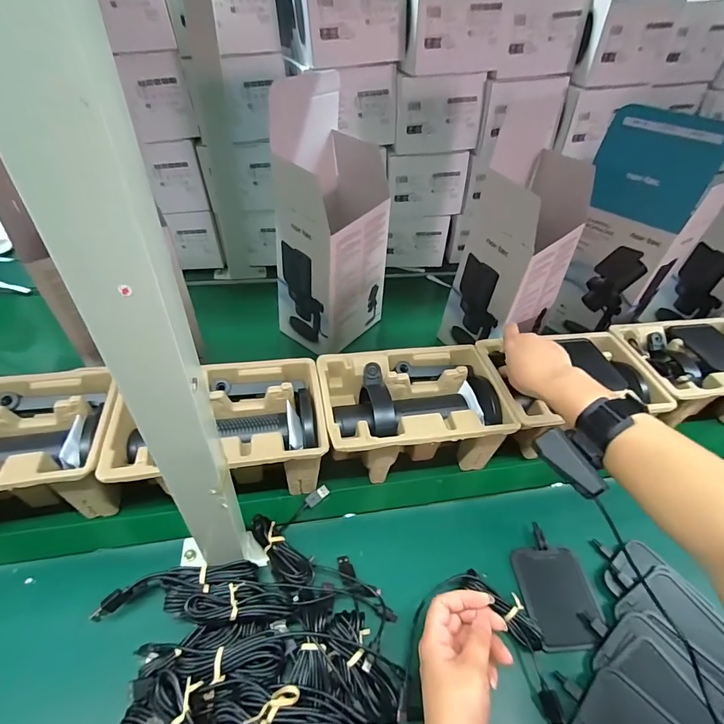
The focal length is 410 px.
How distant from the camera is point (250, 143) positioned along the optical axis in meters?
0.678

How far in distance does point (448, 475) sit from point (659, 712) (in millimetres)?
284

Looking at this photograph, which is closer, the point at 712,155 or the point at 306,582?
the point at 306,582

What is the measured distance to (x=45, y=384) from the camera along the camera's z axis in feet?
1.554

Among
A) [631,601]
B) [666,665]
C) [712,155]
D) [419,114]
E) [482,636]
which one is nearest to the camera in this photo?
[482,636]

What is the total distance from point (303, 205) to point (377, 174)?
0.460 feet

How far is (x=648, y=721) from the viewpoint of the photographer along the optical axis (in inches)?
14.08

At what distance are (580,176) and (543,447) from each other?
40.2 cm

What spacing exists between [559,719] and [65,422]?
0.566 meters

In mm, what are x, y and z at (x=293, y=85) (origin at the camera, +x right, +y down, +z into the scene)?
(-83, -335, 494)

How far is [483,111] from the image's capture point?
0.689 meters

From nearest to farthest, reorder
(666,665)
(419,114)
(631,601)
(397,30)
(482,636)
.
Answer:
1. (482,636)
2. (666,665)
3. (631,601)
4. (397,30)
5. (419,114)

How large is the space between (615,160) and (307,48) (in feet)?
1.552

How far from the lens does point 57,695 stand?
43.4 centimetres

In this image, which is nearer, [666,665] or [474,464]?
[666,665]

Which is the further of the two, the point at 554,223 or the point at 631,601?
the point at 554,223

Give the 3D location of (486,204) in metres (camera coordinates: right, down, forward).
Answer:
(0.167, -0.211, 0.548)

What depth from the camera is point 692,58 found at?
27.85 inches

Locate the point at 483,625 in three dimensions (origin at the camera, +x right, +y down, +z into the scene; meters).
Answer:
(0.105, 0.228, 0.352)

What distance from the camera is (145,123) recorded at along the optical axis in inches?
24.51

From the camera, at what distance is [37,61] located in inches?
5.41

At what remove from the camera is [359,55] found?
597 mm

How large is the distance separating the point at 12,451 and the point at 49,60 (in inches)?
17.60
